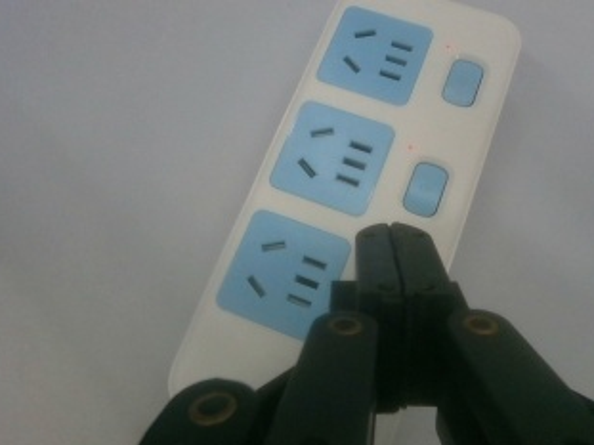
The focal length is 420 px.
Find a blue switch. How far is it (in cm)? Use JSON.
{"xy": [465, 79], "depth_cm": 14.6}
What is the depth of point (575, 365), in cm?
15.0
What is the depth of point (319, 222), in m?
0.135
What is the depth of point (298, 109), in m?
0.144
